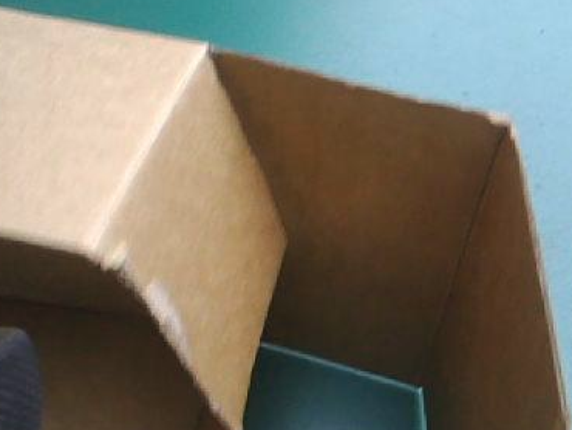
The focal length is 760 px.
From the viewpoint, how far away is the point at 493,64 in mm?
521

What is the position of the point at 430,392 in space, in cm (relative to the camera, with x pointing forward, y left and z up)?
(36.1, -6.8, -8.3)

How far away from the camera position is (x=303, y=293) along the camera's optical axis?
349 millimetres

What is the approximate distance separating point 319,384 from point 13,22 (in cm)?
22.7

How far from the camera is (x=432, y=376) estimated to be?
35.6cm

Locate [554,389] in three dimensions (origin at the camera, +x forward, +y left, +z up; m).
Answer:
(0.200, -0.070, -0.045)

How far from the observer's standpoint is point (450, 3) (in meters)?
0.560

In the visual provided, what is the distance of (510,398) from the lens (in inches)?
9.31

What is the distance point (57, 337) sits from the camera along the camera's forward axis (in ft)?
1.292

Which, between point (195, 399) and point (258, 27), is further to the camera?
point (258, 27)

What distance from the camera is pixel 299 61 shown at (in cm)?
52.1

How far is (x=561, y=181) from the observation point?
18.11 inches

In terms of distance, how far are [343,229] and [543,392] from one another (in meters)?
0.115

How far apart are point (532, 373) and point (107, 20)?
1.377 ft

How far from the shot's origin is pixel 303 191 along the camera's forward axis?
291 mm

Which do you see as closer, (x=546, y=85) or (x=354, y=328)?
(x=354, y=328)

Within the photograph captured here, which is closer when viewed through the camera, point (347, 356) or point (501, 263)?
point (501, 263)

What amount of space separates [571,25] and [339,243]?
335 mm

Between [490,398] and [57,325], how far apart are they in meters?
0.232

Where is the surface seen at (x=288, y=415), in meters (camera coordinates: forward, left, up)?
(0.374, -0.001, -0.097)

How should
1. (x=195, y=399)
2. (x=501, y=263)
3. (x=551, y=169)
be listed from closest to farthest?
(x=501, y=263), (x=195, y=399), (x=551, y=169)

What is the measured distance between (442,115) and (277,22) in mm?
322

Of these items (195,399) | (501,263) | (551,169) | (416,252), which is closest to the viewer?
(501,263)
